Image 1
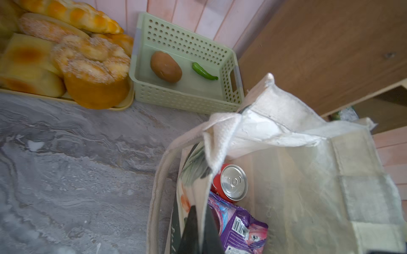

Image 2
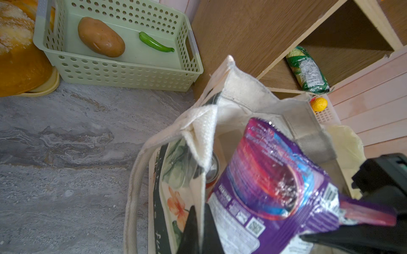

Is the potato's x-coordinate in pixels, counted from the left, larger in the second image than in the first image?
No.
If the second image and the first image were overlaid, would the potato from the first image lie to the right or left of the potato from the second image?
Right.
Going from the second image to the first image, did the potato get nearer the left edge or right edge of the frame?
Right edge.
